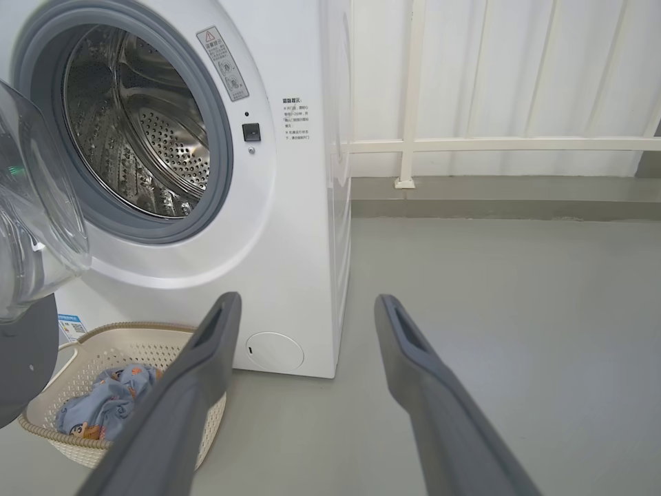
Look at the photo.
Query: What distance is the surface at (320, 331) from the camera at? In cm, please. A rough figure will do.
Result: about 55 centimetres
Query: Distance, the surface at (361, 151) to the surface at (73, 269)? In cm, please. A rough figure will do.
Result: about 106 centimetres
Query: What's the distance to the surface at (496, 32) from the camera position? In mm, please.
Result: about 1055 millimetres
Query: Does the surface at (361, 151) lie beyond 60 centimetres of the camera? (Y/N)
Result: Y
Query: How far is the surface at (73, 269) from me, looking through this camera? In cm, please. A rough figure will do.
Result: about 32 centimetres
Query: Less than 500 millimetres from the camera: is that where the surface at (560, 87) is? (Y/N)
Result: N
